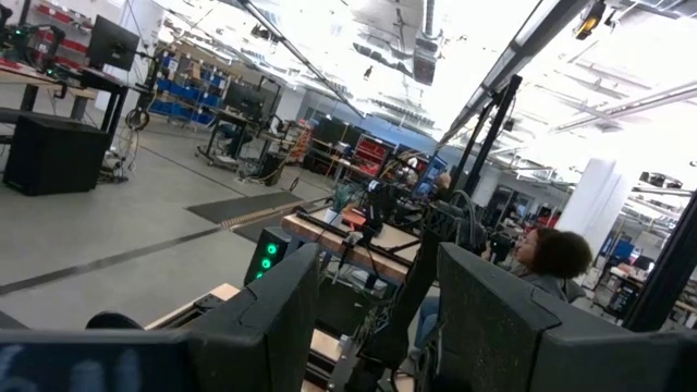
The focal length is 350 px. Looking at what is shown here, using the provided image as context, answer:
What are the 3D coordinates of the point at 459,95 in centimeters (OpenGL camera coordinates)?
(161.5, 153.9, -525.5)

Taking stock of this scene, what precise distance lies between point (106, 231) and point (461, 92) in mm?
4707

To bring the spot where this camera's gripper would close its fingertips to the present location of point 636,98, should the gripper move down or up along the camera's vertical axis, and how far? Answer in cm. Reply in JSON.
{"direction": "up", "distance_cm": 112.2}

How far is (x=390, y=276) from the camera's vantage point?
1.646 m

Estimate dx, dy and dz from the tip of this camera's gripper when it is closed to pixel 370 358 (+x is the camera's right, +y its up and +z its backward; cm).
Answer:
(2.7, -28.0, -54.3)

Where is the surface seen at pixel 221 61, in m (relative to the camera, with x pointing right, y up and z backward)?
(-2.052, 2.169, -5.562)

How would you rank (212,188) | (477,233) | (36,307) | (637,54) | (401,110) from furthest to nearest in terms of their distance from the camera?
(401,110) > (212,188) > (637,54) > (36,307) > (477,233)

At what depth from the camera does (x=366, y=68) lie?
17.843ft

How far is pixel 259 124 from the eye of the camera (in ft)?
18.412

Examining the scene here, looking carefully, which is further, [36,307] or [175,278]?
[175,278]

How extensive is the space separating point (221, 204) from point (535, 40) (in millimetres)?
3522

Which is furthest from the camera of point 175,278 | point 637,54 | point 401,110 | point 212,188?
point 401,110

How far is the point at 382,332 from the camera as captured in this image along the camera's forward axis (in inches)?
25.14

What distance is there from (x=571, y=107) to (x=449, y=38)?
196.3 cm

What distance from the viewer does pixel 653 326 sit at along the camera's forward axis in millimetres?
554

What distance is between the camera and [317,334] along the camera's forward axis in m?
0.822

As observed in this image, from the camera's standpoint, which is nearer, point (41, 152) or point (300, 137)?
point (41, 152)

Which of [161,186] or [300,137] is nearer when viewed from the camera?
[161,186]

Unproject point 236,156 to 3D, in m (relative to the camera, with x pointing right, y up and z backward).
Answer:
(-1.858, 0.683, -5.733)

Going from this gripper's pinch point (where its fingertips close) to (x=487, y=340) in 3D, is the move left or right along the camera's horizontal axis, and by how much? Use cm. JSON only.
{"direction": "right", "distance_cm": 1.9}

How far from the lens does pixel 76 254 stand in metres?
2.238

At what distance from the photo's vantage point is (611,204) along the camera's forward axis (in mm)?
4146

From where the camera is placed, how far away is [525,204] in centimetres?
508.9

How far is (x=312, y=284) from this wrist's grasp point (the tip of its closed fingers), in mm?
29

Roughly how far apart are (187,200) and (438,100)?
3.758m

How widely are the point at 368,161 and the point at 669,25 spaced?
12.152ft

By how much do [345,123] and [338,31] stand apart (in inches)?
54.57
